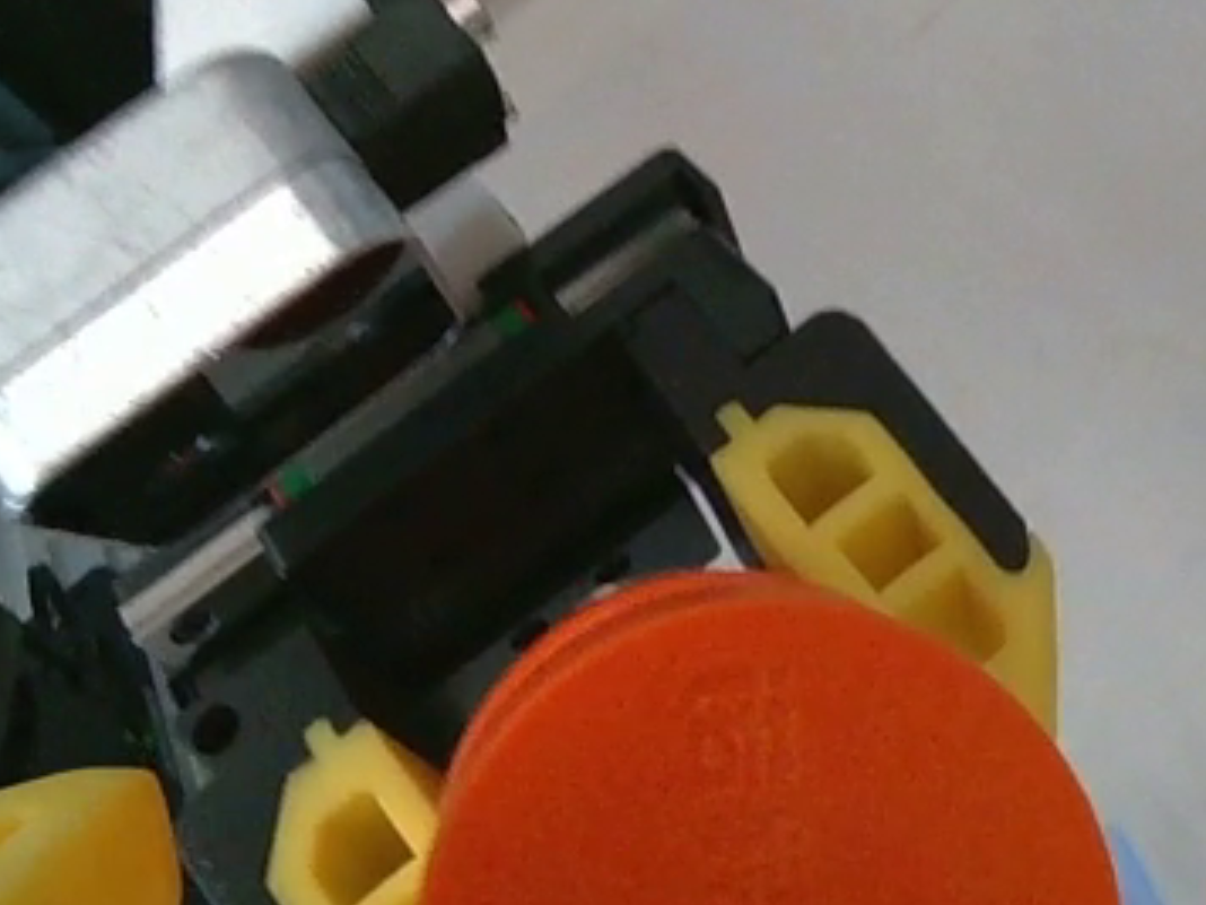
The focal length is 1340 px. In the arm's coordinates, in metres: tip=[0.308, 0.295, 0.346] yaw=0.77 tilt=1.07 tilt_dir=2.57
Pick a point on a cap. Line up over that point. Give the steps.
Cap: at (770, 879)
Going straight down, the gripper lands at: (696, 838)
Offset right in the picture ≈ 0.006 m
Offset up in the picture ≈ -0.003 m
Picture right, in the arm's axes = (cos(yaw), sin(yaw)) = (cos(0.77), sin(0.77)) = (0.718, 0.696)
Picture up, in the arm's axes = (-sin(yaw), cos(yaw)) = (-0.696, 0.718)
Move = offset right * picture right + offset up * picture up = 0.006 * (0.718, 0.696) + (-0.003) * (-0.696, 0.718) = (0.006, 0.002) m
New position = tip + move = (0.308, 0.295) + (0.006, 0.002) = (0.314, 0.297) m
Length of the move = sqrt(0.006^2 + 0.002^2) = 0.006 m
Lined up to begin with (within 0.02 m)? 0.006 < 0.02, so yes
